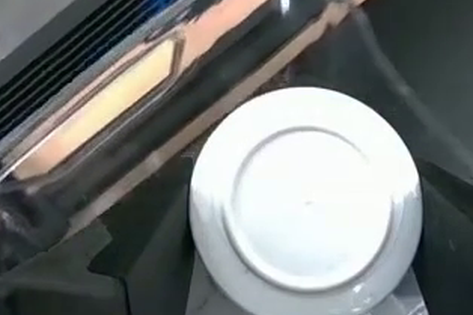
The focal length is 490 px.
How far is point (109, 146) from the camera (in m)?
0.233
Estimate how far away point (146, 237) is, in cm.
6.9
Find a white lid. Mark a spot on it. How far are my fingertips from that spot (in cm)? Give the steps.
Where the fingertips would meet: pixel (302, 179), depth ≈ 11.0 cm
White lid: pixel (306, 201), depth ≈ 8.8 cm
Forward = object depth - fingertip depth = 8.8 - 11.0 = -2.2 cm
Right of the fingertips ≈ -0.1 cm
Down from the fingertips ≈ 0.0 cm
Total distance = √(forward² + right² + down²) = √((-2.2)² + (-0.1)² + 0.0²) = 2.2 cm
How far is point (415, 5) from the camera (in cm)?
25.0
